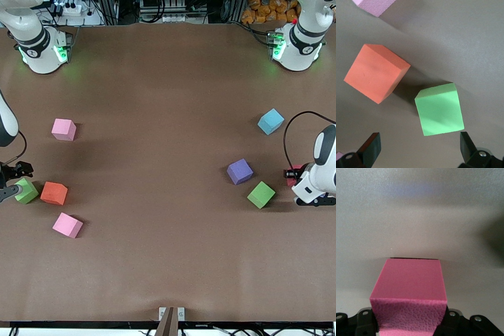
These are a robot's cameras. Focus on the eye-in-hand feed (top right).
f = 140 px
Q1. is the surface at column 402, row 79 nearer to camera compared to the surface at column 483, row 26
Reply YES or NO.
A1. NO

Q2. Give the depth of the surface at column 353, row 94 relative to the camera. I need it in inches. Digits only.
A2. 10.4

Q3. Tell me the distance from the viewpoint to the orange block seen at column 376, row 72. I need it in inches. Digits only.
A3. 7.3

Q4. Is the surface at column 401, row 14 more distant from the camera than 21 inches? Reply YES or NO.
A4. NO

Q5. Looking at this photo, what's the depth of the surface at column 363, row 17 in inches? Digits only.
A5. 9.0

Q6. is the surface at column 475, row 44 further away than 3 inches from cam
Reply YES or NO.
A6. YES

